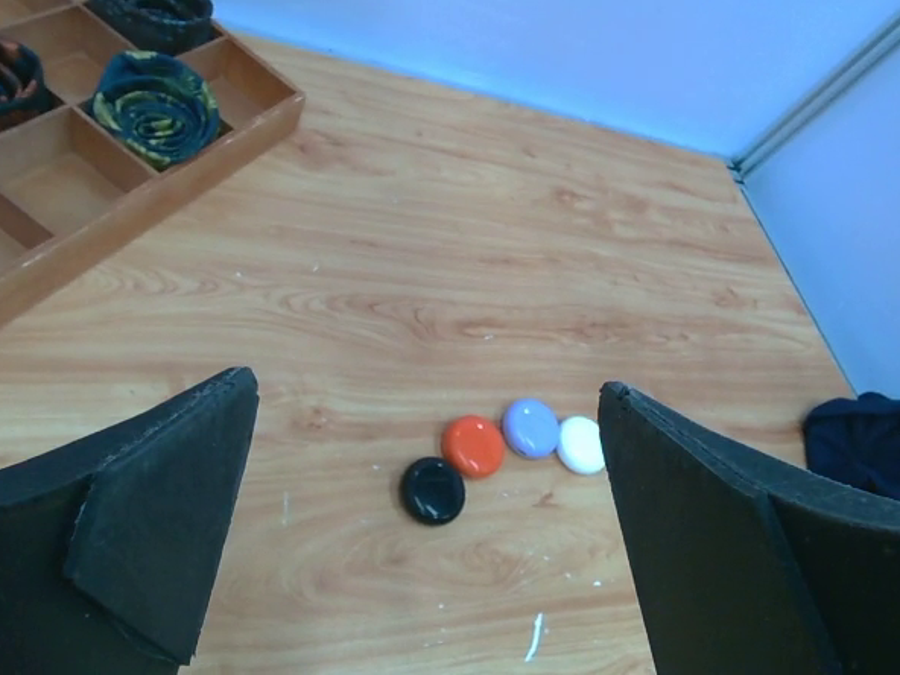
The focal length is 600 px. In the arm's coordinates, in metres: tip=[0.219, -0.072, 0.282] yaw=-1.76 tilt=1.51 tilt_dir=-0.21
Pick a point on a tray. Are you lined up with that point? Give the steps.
Tray: pixel (32, 204)
Where the gripper would land if lowered vertically: (246, 592)
Offset right in the image ≈ -0.200 m
Offset up in the image ≈ 0.231 m
Image right, in the arm's axes = (cos(yaw), sin(yaw)) = (cos(-1.76), sin(-1.76)) = (-0.188, -0.982)
Image up, in the arm's axes = (-sin(yaw), cos(yaw)) = (0.982, -0.188)
Move = offset right × image right + offset up × image up = -0.200 × (-0.188, -0.982) + 0.231 × (0.982, -0.188) = (0.264, 0.153) m
Target = tip + move = (0.219, -0.072) + (0.264, 0.153) = (0.483, 0.081) m
Distance to move = √(0.264² + 0.153²) = 0.305 m
Lined up (within 0.02 m)? 0.305 ≥ 0.02, so no
